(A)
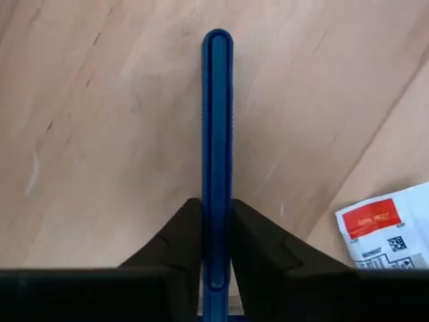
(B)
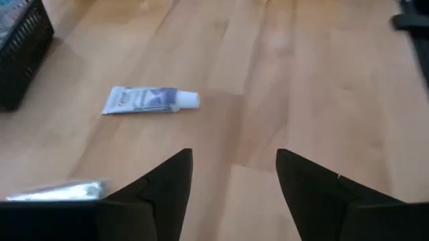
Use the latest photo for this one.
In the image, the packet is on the left.
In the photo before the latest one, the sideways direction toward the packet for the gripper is right.
